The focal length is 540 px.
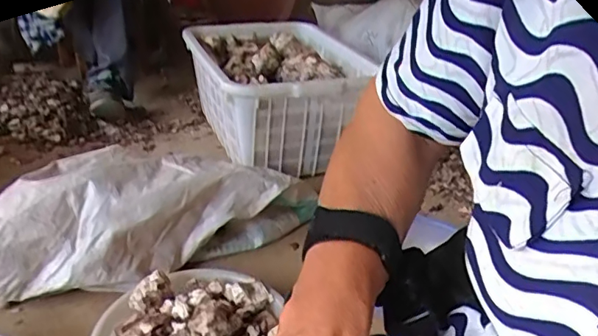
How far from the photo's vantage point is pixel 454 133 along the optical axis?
0.355 meters

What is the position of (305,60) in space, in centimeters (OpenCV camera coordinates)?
(1.9, -30.0, 150.8)

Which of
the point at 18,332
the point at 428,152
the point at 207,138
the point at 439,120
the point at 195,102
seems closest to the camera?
the point at 439,120

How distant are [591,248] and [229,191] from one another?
2.902 ft

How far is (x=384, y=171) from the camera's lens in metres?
0.358

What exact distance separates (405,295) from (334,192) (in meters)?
0.079

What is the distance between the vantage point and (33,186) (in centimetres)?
93.8

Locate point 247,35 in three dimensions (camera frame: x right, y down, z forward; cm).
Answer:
(-16.0, -40.7, 166.8)

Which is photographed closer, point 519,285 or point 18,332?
point 519,285

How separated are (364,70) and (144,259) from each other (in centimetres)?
78.7

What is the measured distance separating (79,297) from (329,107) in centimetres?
71.2

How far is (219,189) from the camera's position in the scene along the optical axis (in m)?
1.040

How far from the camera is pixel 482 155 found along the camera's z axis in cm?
26.2

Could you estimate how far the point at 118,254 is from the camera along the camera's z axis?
37.27 inches

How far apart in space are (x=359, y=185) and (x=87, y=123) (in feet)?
4.392

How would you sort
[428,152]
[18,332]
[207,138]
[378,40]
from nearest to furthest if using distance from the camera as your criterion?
[428,152] < [18,332] < [207,138] < [378,40]

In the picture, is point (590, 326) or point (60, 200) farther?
point (60, 200)

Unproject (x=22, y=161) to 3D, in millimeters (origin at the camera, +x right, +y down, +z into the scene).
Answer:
(-743, -19, 1457)

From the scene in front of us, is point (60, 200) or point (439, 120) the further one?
point (60, 200)

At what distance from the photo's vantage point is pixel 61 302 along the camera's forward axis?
3.190 ft

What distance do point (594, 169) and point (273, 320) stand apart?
2.435ft

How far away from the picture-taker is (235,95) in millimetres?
1227

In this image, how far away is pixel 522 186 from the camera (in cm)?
22.7
